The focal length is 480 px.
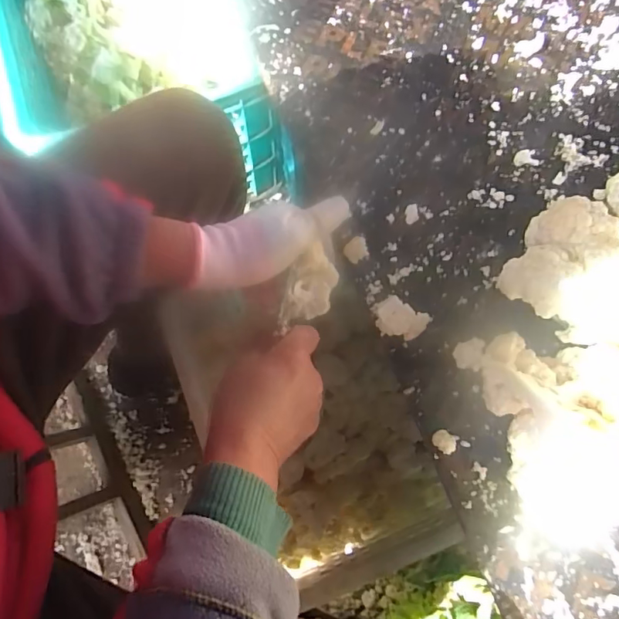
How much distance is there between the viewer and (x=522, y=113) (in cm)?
50.0

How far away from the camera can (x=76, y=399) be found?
760mm

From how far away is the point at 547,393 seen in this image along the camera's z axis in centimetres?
34.7

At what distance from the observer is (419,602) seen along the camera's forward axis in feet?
2.105

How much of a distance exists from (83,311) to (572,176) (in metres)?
0.453

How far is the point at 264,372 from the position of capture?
13.27 inches

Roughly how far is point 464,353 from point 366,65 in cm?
34.0

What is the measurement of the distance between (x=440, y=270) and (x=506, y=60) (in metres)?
0.264

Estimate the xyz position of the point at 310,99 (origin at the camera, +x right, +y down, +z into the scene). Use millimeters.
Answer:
(1, -222, 510)

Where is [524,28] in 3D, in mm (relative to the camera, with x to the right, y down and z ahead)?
(240, -313, 538)

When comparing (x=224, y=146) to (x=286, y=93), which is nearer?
(x=224, y=146)

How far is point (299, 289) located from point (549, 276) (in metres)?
0.187

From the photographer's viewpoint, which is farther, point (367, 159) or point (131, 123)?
point (367, 159)

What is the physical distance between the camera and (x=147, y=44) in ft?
3.016

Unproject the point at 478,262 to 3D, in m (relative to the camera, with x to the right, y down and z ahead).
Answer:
(0.156, -0.043, 0.447)

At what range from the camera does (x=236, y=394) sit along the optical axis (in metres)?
0.324

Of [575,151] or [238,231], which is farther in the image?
[575,151]

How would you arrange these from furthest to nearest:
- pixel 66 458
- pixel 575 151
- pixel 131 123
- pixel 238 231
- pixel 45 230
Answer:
pixel 66 458
pixel 575 151
pixel 131 123
pixel 238 231
pixel 45 230

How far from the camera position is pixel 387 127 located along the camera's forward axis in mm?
495

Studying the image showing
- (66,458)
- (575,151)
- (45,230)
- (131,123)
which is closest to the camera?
(45,230)

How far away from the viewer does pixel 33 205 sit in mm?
297

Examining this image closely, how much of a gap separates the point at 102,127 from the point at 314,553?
1.629 ft

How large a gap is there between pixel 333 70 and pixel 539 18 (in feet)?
0.796
